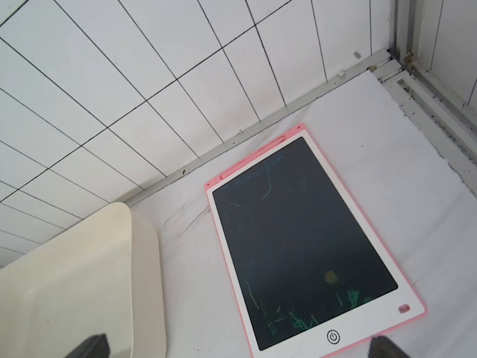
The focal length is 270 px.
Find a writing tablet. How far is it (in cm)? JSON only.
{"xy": [323, 291], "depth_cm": 31.0}
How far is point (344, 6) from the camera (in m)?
0.37
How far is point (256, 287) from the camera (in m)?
0.35
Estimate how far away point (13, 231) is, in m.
0.56
